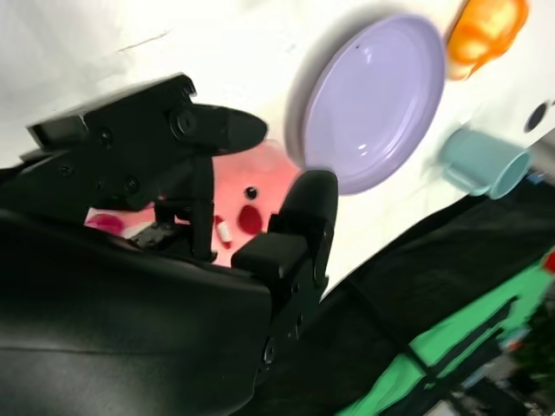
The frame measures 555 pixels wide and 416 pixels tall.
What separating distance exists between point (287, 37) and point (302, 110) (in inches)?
2.77

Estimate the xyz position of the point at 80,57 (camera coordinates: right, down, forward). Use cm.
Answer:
(-12.8, -9.8, 21.7)

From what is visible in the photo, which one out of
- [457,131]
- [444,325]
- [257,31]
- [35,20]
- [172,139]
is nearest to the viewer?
[172,139]

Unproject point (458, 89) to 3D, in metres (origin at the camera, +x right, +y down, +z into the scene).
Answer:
(0.241, -0.163, 0.457)

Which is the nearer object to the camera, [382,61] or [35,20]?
[35,20]

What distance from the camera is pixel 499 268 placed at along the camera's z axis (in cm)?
85.7

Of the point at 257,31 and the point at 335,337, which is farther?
the point at 335,337

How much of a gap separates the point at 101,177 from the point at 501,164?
1.648 ft

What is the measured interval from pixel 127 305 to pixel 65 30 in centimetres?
21.9

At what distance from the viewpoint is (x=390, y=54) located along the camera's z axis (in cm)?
35.1

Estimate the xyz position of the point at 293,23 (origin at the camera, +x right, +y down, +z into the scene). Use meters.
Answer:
(0.011, -0.155, 0.283)

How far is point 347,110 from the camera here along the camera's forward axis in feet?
1.190

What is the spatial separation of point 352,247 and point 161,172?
0.464 meters

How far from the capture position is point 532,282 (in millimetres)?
979

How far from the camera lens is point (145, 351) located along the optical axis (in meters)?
0.063

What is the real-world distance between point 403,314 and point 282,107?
26.52 inches

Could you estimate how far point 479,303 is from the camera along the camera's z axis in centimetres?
83.4

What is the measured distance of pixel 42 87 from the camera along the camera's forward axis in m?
0.214

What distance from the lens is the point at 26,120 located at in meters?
0.219

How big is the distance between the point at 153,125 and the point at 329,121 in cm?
29.6

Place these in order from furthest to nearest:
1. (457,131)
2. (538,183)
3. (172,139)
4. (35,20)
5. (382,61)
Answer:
(538,183) → (457,131) → (382,61) → (35,20) → (172,139)

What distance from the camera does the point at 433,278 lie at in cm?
86.1

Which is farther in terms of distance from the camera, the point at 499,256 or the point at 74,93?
the point at 499,256
